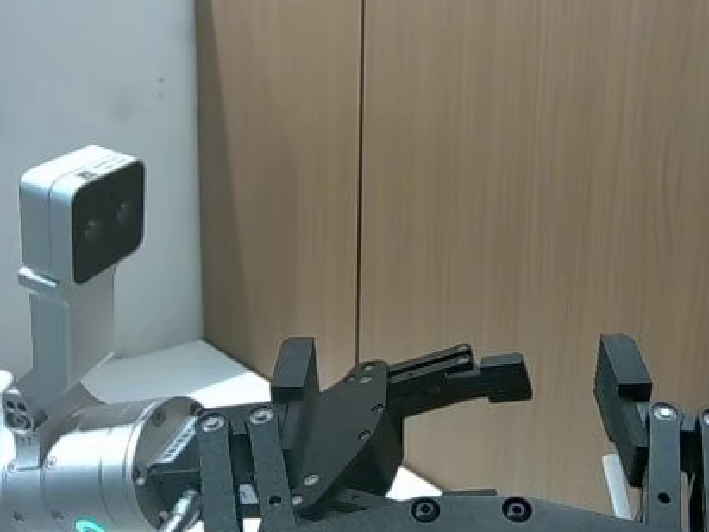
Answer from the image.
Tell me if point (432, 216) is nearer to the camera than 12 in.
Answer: No.
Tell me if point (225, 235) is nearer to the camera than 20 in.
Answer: No.
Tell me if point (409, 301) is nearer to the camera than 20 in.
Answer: No.
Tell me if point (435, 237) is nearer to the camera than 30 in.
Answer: Yes.
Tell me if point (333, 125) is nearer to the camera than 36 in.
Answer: Yes.
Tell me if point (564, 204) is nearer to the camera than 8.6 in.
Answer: No.
